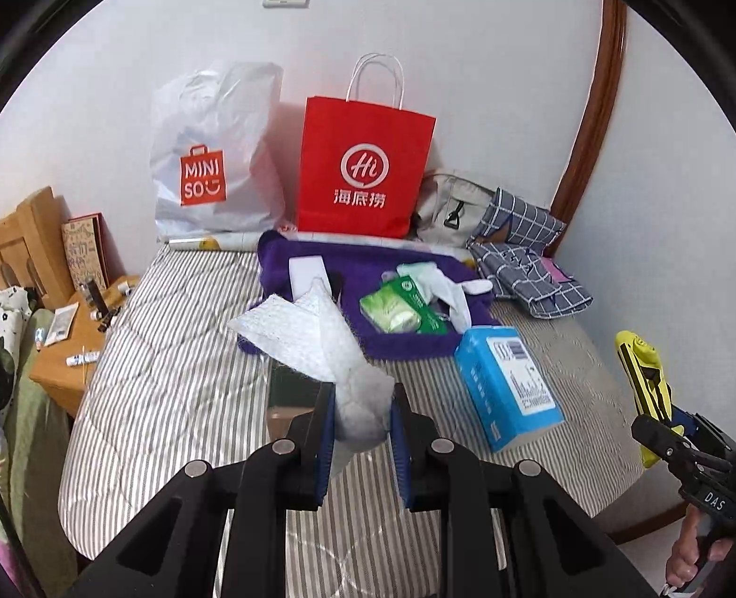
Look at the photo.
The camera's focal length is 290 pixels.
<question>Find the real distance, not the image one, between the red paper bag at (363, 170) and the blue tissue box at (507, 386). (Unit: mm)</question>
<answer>Approximately 415 mm.</answer>
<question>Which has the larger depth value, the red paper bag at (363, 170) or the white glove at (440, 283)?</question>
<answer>My answer is the red paper bag.</answer>
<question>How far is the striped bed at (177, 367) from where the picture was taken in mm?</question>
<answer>I'd estimate 288 mm.</answer>
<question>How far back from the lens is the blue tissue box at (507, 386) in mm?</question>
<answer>I'd estimate 289 mm.</answer>
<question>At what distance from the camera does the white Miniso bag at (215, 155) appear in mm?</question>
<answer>That's 370 mm.</answer>
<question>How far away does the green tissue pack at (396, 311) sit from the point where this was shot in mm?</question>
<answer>Approximately 384 mm.</answer>
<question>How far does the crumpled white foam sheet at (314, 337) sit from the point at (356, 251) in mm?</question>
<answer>It comes to 379 mm.</answer>
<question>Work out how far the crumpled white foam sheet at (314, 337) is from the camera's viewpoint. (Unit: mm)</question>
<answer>127 mm.</answer>
